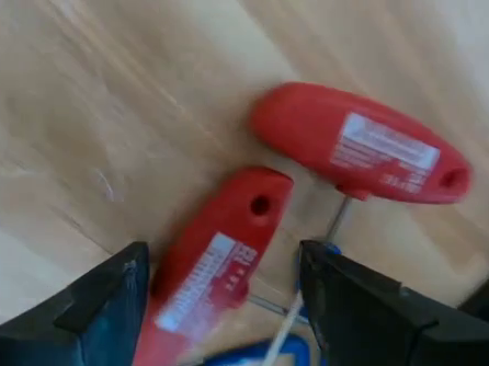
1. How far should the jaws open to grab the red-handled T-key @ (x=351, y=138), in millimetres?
The width of the red-handled T-key @ (x=351, y=138) is 27 millimetres.
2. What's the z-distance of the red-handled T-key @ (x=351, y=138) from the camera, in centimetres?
Looking through the camera, the red-handled T-key @ (x=351, y=138) is about 9.9 centimetres away.
